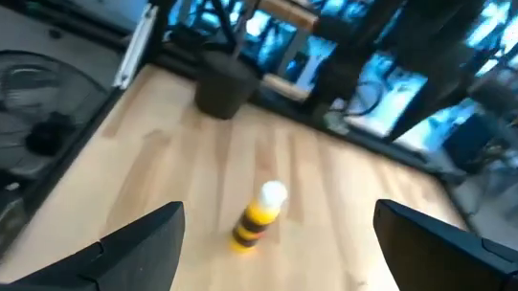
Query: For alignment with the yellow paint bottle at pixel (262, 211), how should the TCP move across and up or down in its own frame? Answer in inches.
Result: left: 0.3 inches and down: 4.2 inches
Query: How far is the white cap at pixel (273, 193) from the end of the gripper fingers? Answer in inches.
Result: around 8.6 inches
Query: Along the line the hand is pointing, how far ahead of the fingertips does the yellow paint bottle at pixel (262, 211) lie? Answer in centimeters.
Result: around 19.6 centimeters
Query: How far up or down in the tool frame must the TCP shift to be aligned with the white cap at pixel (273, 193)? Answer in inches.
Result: down: 3.5 inches
